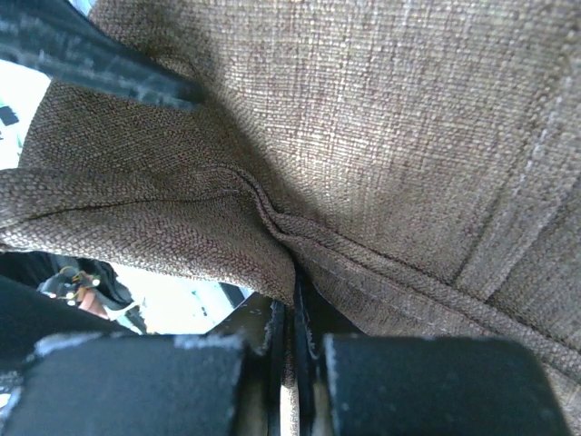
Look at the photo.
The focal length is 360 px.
At what distance from the camera does the point at (356, 173) appear?
(A) 6.8 inches
(B) 4.8 inches
(C) 3.4 inches
(D) 9.6 inches
C
Where along the depth axis is the point at (93, 254), counting from the camera?
(A) 17.1 inches
(B) 3.6 inches
(C) 1.6 inches
(D) 7.8 inches
B
Can you tell how far the point at (529, 221) is from the camera?
(A) 2.7 inches
(B) 1.3 inches
A
Estimate how far from the lens the point at (260, 325) is.
(A) 10.5 inches
(B) 3.2 inches
(C) 5.8 inches
(D) 19.0 inches
B
Work out how far the point at (1, 158) is from the camera's viewpoint.
(A) 16.4 inches
(B) 32.6 inches
B
What's the camera depth reading for the point at (125, 104)?
(A) 3.9 inches
(B) 2.3 inches
A
